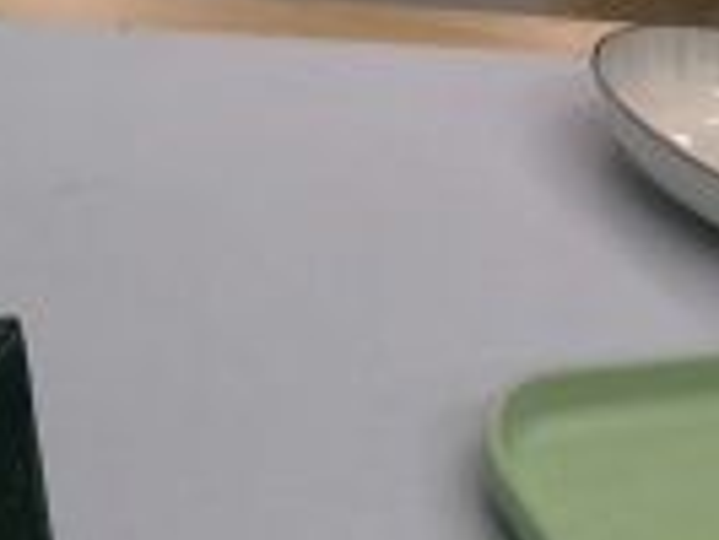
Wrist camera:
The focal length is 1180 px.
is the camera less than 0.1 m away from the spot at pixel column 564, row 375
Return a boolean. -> False
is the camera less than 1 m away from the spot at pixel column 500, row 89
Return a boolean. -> True
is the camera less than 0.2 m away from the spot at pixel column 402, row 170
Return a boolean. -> False
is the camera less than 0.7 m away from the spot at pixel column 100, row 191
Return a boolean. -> True
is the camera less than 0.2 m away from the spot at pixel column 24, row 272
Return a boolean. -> False
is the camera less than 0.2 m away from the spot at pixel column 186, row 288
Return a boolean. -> False
